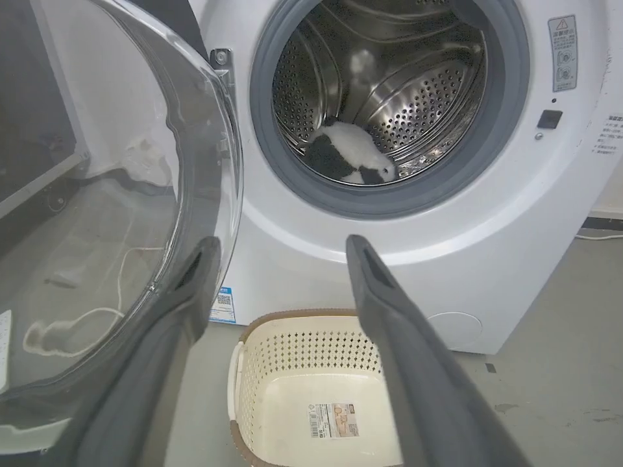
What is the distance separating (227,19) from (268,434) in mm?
617

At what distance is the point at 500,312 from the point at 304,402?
38.2 cm

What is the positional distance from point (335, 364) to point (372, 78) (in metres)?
0.603

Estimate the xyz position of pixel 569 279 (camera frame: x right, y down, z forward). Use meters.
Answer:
(0.687, 0.122, 0.878)

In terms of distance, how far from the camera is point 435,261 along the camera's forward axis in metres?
0.518

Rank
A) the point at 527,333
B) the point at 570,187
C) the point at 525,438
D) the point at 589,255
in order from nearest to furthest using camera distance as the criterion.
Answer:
1. the point at 570,187
2. the point at 525,438
3. the point at 527,333
4. the point at 589,255

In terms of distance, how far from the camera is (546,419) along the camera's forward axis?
0.584 meters

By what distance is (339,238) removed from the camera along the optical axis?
533 mm

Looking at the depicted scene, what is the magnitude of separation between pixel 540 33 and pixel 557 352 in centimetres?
64.6

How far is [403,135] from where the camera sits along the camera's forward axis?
0.715 metres

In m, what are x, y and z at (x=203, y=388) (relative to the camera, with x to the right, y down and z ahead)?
(-0.205, 0.293, 0.588)

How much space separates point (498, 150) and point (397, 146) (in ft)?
1.025

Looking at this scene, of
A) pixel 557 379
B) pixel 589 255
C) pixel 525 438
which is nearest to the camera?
pixel 525 438

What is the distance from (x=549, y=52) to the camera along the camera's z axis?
357mm

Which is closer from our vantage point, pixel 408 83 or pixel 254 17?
pixel 254 17

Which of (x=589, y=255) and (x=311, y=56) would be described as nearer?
(x=311, y=56)

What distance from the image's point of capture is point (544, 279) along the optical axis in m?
0.523

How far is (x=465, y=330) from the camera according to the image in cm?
61.3

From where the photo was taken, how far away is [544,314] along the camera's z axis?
2.553 feet

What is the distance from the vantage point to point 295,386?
597mm

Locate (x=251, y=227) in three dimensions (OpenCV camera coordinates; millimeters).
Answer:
(-99, -9, 513)

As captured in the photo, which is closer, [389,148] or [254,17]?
[254,17]

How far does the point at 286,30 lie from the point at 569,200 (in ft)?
1.408
